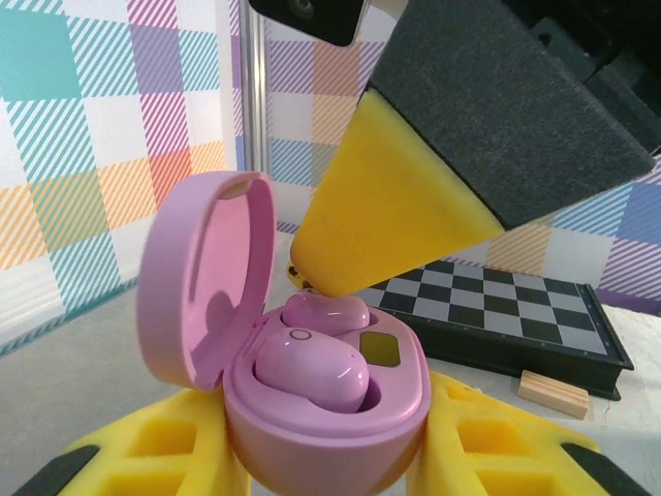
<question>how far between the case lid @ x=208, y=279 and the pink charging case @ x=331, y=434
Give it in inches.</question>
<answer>Straight line: 1.5 in.</answer>
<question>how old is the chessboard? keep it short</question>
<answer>can't tell from the photo</answer>
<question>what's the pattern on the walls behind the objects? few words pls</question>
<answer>multicoloured checks, some striped</answer>
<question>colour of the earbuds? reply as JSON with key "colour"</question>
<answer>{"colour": "pink"}</answer>
